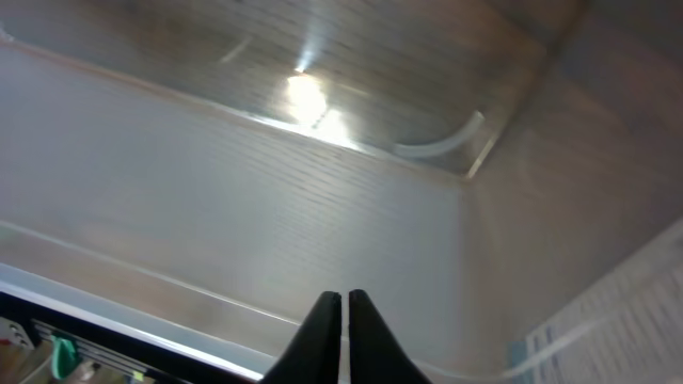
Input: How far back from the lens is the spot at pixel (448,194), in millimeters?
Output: roughly 163 millimeters
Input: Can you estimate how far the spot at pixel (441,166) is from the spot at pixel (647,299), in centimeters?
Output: roughly 10.0 centimeters
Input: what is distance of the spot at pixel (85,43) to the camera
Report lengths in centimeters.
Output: roughly 15.8 centimeters
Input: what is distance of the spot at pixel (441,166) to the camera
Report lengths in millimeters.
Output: roughly 155 millimeters
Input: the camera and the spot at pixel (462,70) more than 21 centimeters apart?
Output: no
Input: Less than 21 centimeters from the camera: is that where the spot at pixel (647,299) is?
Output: yes
